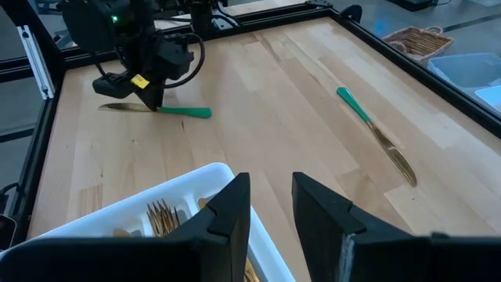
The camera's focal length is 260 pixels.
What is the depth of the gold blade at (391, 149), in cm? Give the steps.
True size ~ 12.7 cm
Endpoints: (369, 121), (417, 183)
Apparent size = sqrt((417 - 369)**2 + (183 - 121)**2) = 78 px
Distance from the camera = focal length * true size / apparent size = 260 * 12.7 / 78 = 42.3 cm
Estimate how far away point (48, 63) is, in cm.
57.0
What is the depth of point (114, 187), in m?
0.383
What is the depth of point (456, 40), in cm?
239.1
